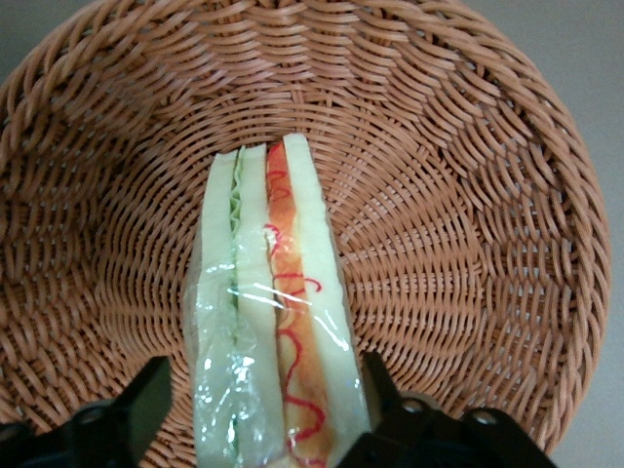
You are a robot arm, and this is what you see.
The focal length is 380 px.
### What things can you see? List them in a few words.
A basket, a sandwich, gripper jaws

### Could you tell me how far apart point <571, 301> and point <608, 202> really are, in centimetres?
7.8

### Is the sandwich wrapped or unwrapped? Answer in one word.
Wrapped

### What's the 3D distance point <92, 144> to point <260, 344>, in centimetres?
13.3

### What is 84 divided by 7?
84 divided by 7 is 12.

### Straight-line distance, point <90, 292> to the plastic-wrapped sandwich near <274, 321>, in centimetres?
13.2

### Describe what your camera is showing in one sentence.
A sandwich in clear plastic wrap sits between two black gripper jaws, with a round woven wicker basket around it on a grey surface.

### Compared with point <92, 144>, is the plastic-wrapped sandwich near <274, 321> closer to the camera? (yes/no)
yes

